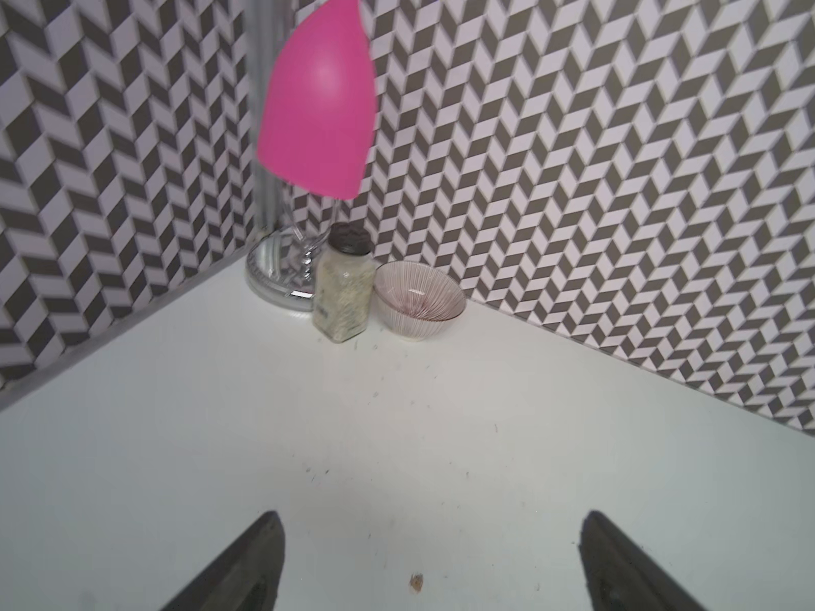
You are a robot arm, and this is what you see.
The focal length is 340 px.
| the small bowl near (419, 300) distance along gripper axis | 36.6 centimeters |
| end effector lateral offset to the small bowl near (419, 300) | Left: 0.2 centimeters |
